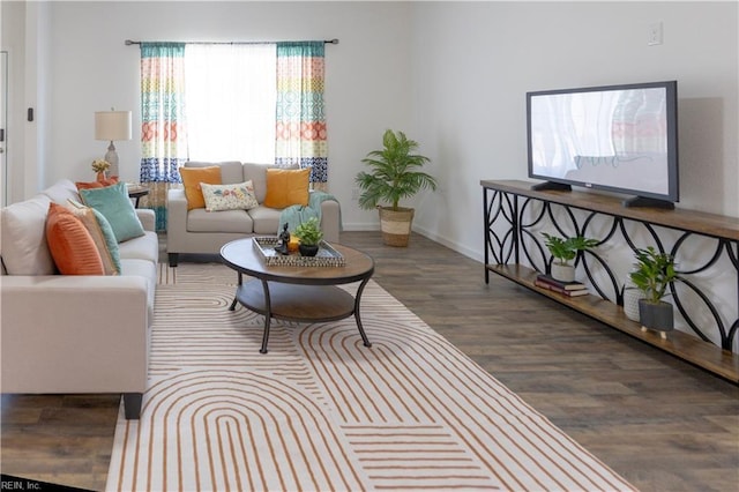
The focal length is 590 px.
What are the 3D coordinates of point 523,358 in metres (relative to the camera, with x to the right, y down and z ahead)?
(0.79, 0.58, 3.04)

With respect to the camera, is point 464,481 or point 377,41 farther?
point 377,41

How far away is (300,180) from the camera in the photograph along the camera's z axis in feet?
18.8

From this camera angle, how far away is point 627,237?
3.50 metres

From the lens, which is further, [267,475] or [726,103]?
[726,103]

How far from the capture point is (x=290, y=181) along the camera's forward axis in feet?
18.8

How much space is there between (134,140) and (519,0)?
469cm

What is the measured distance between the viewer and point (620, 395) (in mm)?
2590

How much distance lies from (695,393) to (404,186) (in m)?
4.26

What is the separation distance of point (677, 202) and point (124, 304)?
8.93 feet

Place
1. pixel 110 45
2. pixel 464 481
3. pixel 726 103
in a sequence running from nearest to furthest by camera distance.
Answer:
1. pixel 464 481
2. pixel 726 103
3. pixel 110 45

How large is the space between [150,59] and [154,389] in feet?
18.0

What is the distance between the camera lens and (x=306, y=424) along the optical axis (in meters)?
2.28

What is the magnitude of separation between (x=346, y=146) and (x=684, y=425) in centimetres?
579

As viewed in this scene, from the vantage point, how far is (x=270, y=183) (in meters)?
5.79

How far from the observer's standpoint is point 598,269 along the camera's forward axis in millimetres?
3871

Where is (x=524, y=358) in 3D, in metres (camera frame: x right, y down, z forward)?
(0.80, 0.58, 3.04)

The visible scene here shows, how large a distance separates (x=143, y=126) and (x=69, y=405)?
5.29 metres

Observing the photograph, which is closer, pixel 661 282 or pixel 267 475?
pixel 267 475

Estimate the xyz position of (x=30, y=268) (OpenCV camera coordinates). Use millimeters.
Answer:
(-1329, 88, 2330)

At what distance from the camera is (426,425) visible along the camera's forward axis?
7.50 feet

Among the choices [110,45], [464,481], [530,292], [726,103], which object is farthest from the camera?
[110,45]

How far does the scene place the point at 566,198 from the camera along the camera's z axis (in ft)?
12.0
